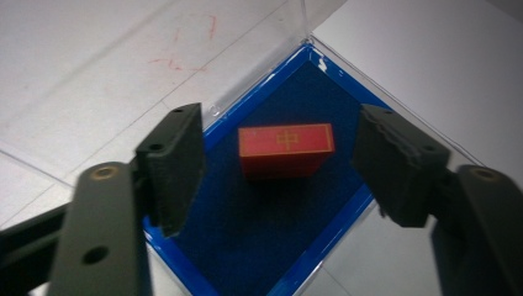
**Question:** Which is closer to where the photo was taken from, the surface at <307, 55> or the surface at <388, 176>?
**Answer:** The surface at <388, 176>

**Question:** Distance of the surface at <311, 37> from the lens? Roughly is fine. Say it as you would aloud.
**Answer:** Seventeen centimetres

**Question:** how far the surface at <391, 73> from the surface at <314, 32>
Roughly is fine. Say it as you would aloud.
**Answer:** Five centimetres

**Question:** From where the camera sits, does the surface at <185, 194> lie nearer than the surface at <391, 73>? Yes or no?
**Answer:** Yes

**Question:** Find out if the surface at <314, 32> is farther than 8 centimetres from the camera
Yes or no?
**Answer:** Yes

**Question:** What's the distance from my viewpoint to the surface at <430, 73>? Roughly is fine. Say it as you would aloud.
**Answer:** Sixteen centimetres

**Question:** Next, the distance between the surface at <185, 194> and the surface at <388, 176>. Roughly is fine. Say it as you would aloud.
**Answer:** Six centimetres

